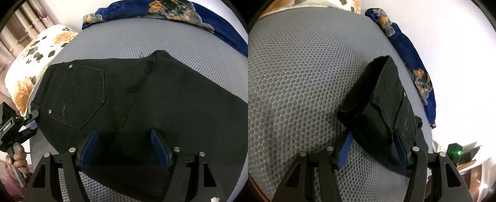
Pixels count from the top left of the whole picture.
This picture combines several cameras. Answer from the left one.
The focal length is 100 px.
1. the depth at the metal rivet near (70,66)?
18.4 cm
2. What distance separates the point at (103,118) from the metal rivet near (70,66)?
15.1 cm
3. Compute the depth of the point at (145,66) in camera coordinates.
14.9 cm
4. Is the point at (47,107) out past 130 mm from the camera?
Yes
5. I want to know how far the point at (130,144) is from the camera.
10.9 cm
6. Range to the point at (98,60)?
18.5 cm
